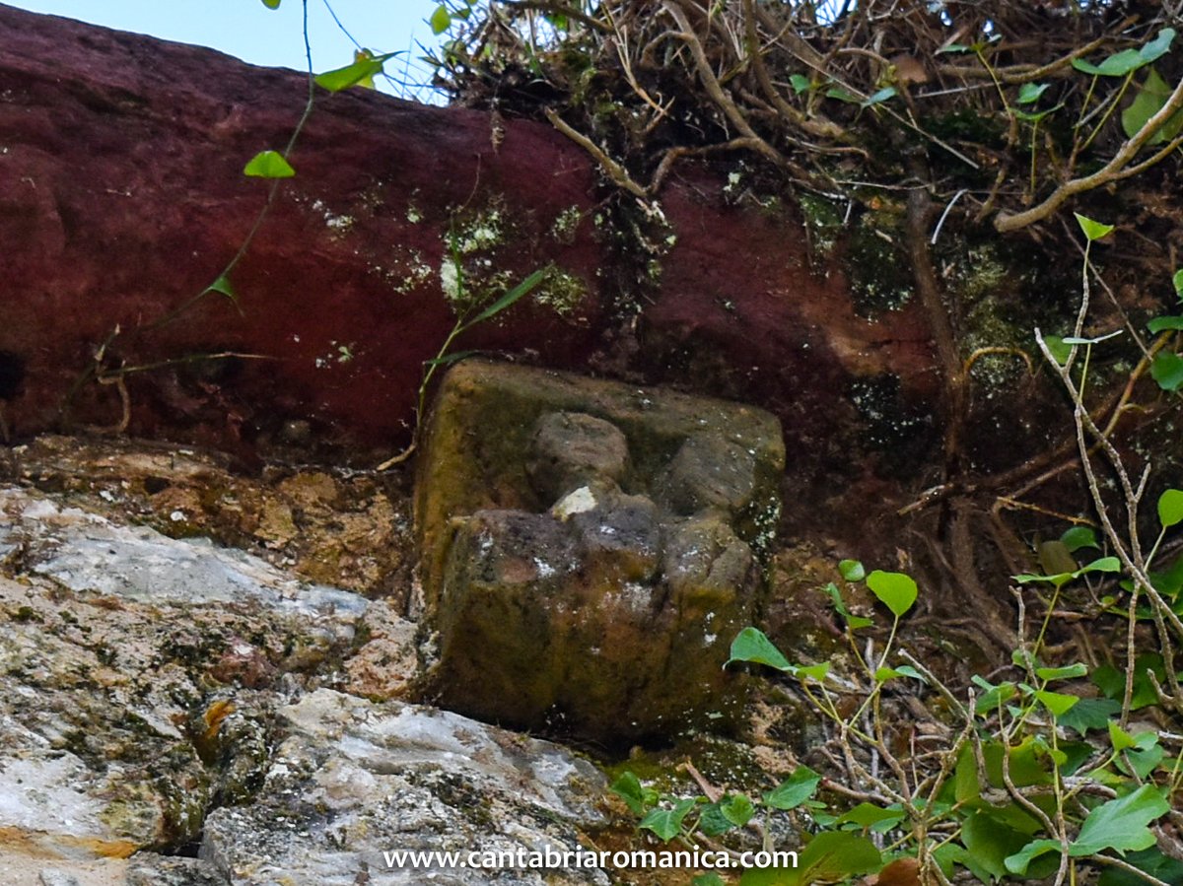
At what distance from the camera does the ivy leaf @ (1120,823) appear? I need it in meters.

around 1.15m

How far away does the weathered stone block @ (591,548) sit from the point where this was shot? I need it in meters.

around 1.36m

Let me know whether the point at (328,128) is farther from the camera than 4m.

no

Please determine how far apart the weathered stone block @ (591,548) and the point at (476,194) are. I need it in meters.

around 0.36m

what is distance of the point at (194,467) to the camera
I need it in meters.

around 1.49m

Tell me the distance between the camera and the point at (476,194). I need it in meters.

around 1.58m

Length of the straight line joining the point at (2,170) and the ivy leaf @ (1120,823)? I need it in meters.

around 0.90m

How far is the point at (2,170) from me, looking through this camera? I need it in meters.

around 1.45m

